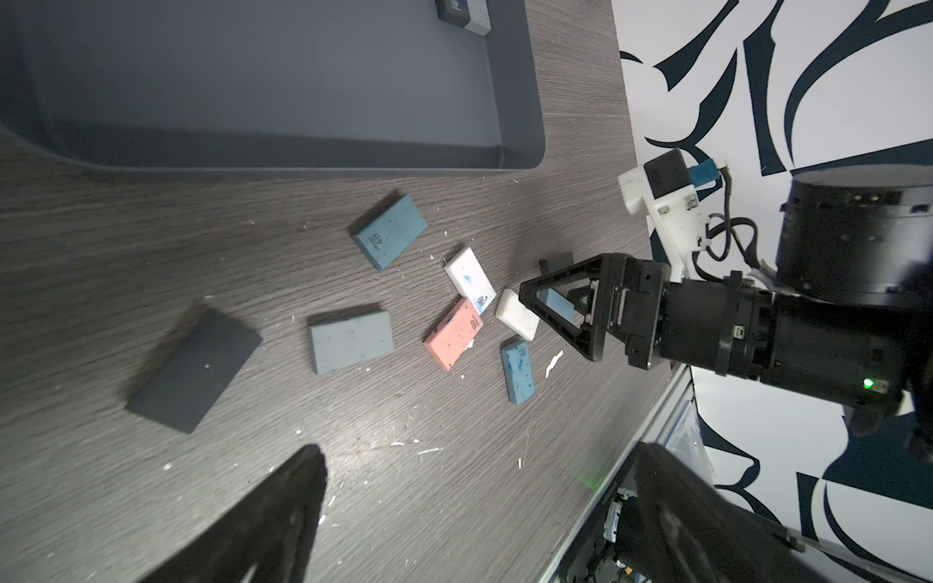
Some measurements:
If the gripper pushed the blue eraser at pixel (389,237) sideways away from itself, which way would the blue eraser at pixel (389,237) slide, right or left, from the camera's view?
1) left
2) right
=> 1)
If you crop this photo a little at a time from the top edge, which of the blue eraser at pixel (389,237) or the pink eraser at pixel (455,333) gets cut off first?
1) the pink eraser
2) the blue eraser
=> 2)
